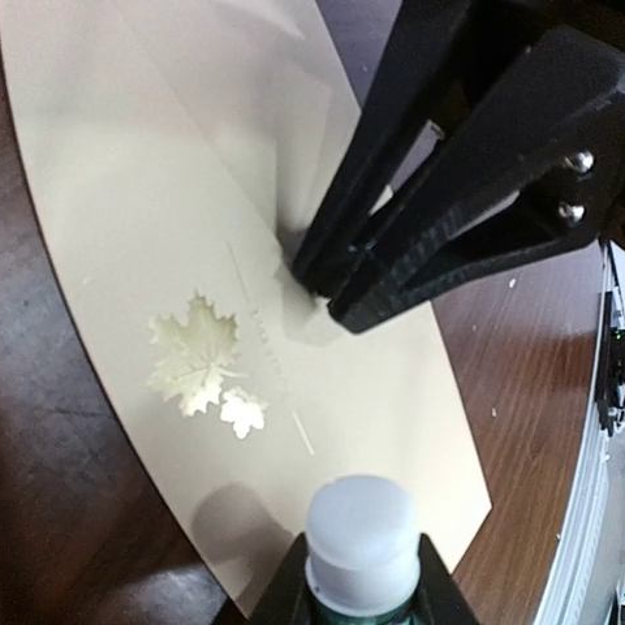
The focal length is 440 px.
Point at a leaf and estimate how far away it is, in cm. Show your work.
Location: (199, 348)
Opposite edges: (194, 298), (194, 414)
Apparent size = 414 - 298 = 116 px
True size ~ 2.4 cm
Depth = focal length * true size / apparent size = 440 * 2.4 / 116 = 9.1 cm
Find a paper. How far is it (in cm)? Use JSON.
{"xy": [185, 129], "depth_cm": 8.8}
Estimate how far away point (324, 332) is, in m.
0.115
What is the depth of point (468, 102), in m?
0.095
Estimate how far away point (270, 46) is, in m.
0.111
